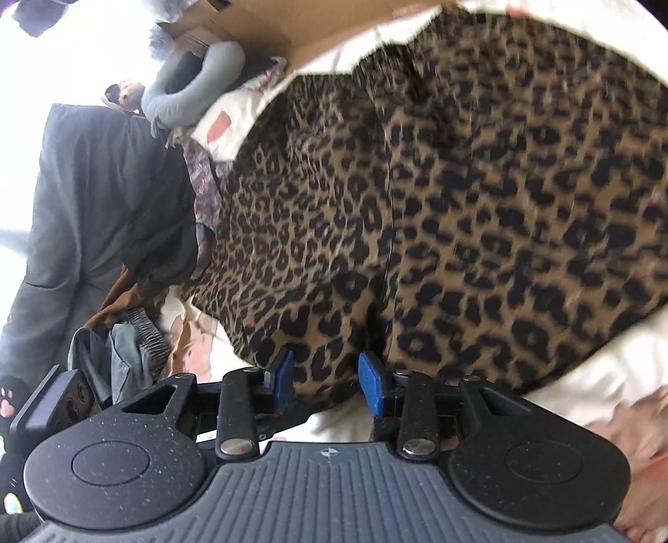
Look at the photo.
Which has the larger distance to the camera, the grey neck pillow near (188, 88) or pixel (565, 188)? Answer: The grey neck pillow near (188, 88), by depth.
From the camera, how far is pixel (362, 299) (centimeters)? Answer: 23.8 cm, roughly.
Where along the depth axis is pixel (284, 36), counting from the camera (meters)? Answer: It's roughly 0.550 m from the lens.
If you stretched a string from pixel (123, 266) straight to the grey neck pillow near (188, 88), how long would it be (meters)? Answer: Roughly 0.443 m.
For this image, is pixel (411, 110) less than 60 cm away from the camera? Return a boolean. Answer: True
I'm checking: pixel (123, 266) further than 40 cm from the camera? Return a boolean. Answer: True
